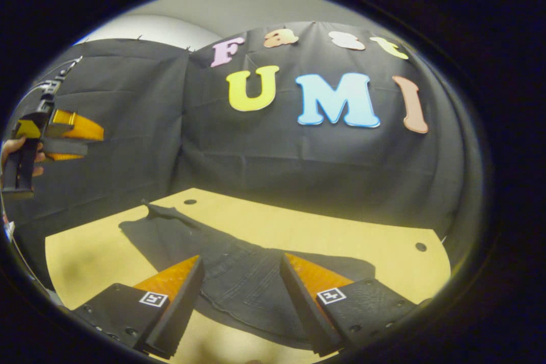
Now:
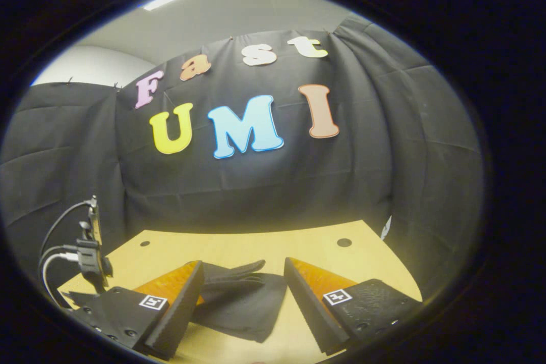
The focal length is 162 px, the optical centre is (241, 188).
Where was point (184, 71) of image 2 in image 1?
[268, 40]
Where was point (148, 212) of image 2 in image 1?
[202, 170]
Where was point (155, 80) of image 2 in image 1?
[235, 45]
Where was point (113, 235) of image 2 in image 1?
[155, 188]
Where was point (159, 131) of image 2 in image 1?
[236, 88]
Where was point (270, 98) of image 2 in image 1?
[366, 77]
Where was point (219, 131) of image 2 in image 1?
[308, 96]
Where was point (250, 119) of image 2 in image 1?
[345, 92]
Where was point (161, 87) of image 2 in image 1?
[242, 51]
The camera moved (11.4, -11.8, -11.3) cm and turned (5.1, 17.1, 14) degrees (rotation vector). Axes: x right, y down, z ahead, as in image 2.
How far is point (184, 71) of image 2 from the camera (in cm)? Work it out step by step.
Match in image 1: (268, 40)
Lens distortion: too large to triangulate
Depth by eye ≈ 73.5 cm
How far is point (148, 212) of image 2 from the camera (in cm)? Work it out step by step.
Match in image 1: (202, 170)
Lens distortion: too large to triangulate
Depth by eye ≈ 96.3 cm
